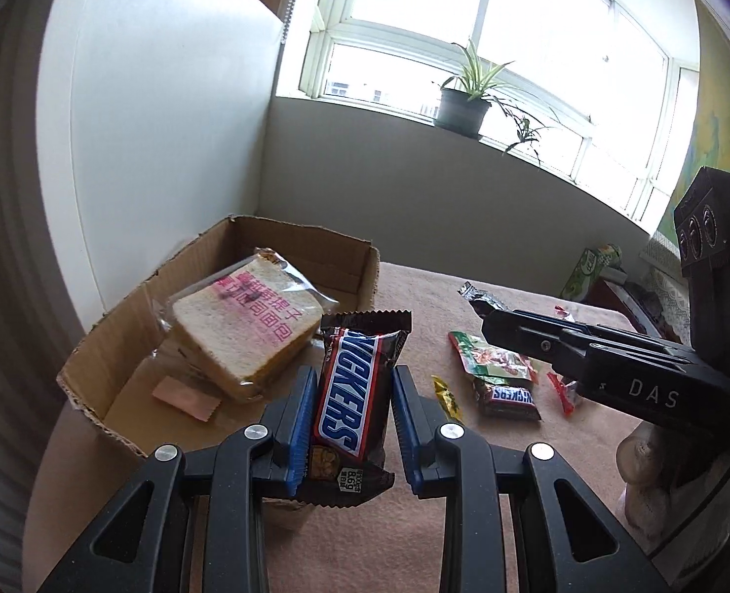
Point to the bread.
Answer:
(246, 333)

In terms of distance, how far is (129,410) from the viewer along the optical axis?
153mm

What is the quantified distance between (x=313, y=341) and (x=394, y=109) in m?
1.396

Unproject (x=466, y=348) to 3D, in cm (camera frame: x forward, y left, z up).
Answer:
(28.7, -10.1, -5.1)

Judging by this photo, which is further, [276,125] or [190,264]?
[276,125]

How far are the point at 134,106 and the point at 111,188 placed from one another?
8.2 cm

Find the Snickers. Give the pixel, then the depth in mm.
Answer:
[355, 392], 104 mm

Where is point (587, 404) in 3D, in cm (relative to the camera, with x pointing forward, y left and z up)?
(26.5, -25.7, -12.4)

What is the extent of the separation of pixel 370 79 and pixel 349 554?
161.3 centimetres

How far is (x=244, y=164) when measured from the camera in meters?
0.565

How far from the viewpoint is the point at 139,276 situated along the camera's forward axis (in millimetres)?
267

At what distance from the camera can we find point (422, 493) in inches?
2.59

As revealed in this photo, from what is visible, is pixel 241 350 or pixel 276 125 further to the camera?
pixel 276 125

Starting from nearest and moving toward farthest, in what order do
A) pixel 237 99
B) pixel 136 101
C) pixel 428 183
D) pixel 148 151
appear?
pixel 136 101 < pixel 148 151 < pixel 237 99 < pixel 428 183

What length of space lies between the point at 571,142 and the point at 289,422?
2042 mm

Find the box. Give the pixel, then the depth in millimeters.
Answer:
(113, 402), 151 millimeters

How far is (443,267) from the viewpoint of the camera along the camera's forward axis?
91.4cm

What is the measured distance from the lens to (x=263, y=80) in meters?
0.509

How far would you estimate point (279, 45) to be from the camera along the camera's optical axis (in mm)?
514

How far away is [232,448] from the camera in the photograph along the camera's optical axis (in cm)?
6.8
